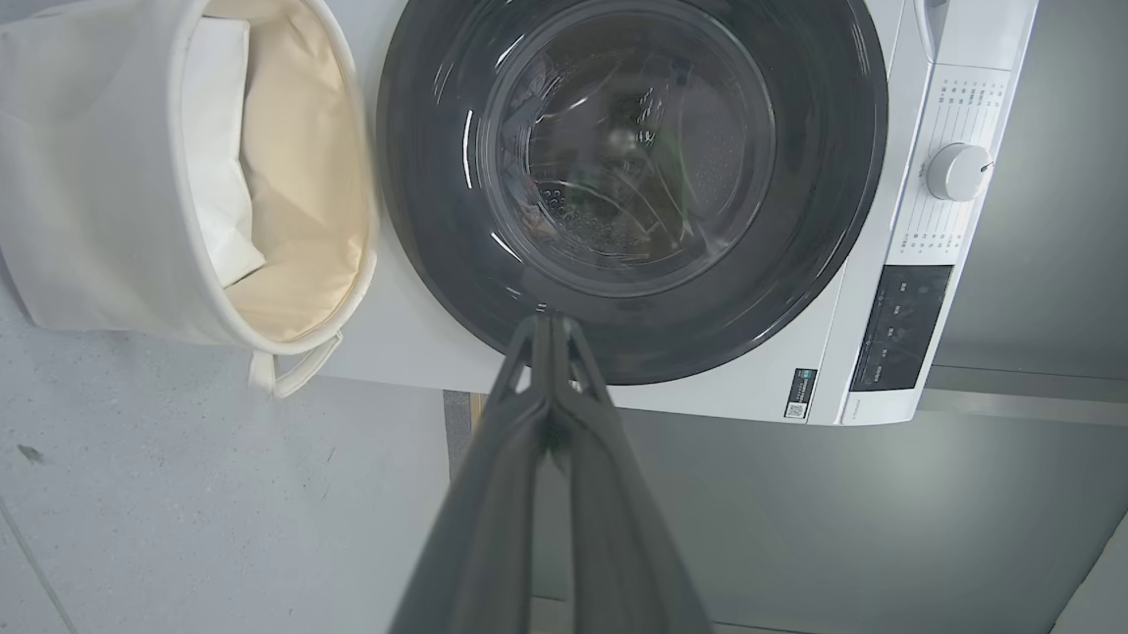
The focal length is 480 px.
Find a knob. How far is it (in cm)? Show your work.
Position in the image: (960, 169)
Endpoints: (952, 200), (966, 144)
Apparent size = √((966 − 952)² + (200 − 144)²) = 58 px
Actual size ≈ 5.0 cm
Distance from the camera = focal length × actual size ÷ apparent size = 480 × 5.0 ÷ 58 = 41.4 cm
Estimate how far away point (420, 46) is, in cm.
44.1
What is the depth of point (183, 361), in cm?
52.8
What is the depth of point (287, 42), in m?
0.441
